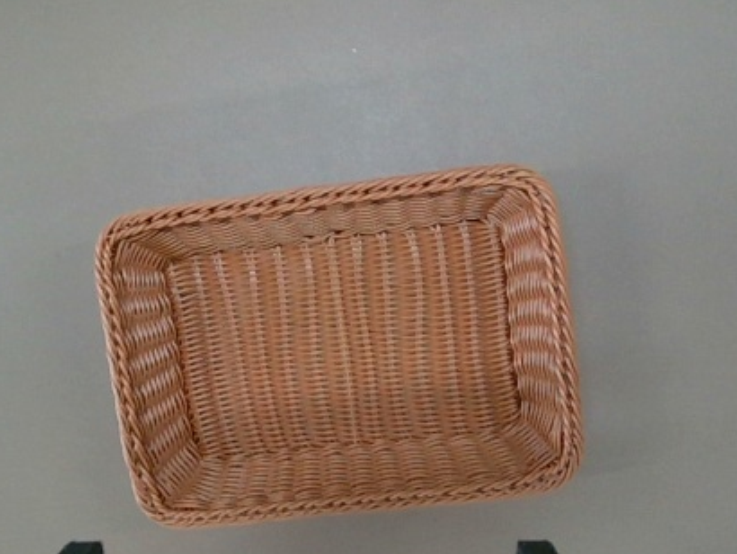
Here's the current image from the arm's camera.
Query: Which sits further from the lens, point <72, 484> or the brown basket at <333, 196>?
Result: point <72, 484>
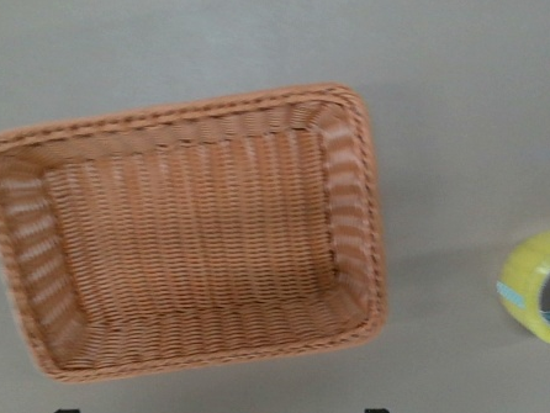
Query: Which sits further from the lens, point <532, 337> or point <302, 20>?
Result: point <532, 337>
